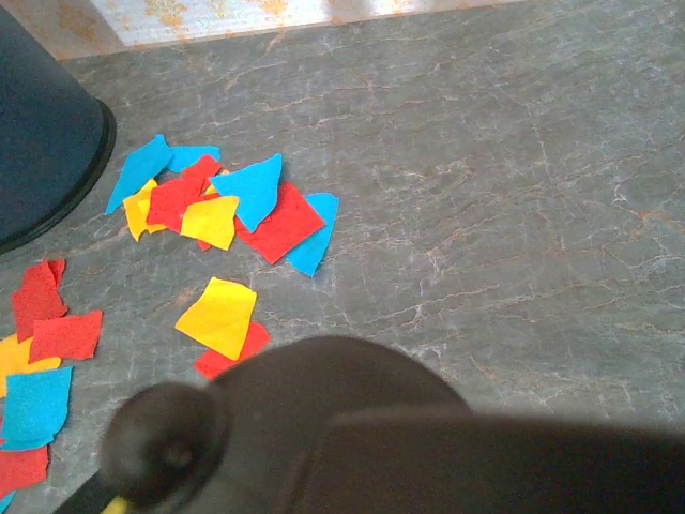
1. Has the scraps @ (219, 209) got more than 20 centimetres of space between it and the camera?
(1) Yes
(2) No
(1)
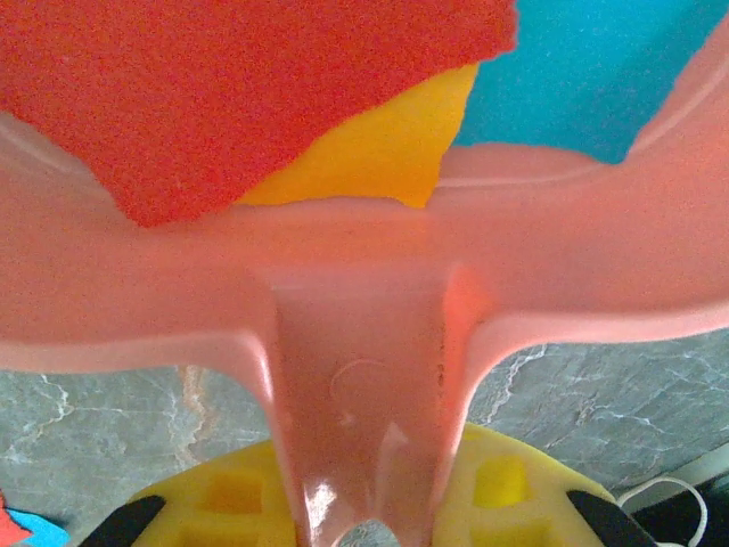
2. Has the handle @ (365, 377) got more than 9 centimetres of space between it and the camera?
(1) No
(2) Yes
(1)
